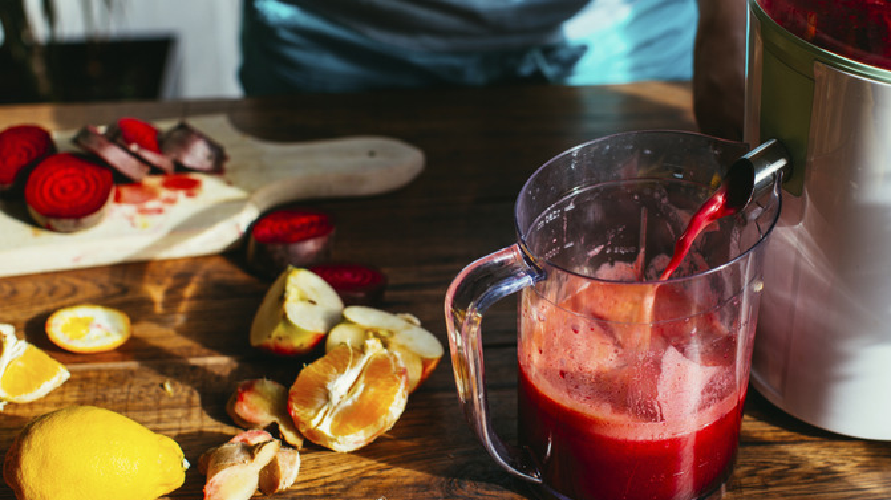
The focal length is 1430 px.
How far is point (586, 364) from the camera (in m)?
0.721
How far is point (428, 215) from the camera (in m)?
1.002
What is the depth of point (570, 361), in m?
0.724
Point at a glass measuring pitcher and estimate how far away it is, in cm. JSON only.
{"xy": [620, 328], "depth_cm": 70.2}
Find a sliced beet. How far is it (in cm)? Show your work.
Location: (68, 192)
Edge pixels: (25, 196), (113, 187)
Size in the image = √((113 − 25)² + (196 − 187)²) = 88 px
Real size ≈ 5.9 cm
Distance from the camera = focal length × real size ÷ size in the image = 1430 × 5.9 ÷ 88 = 95.9 cm
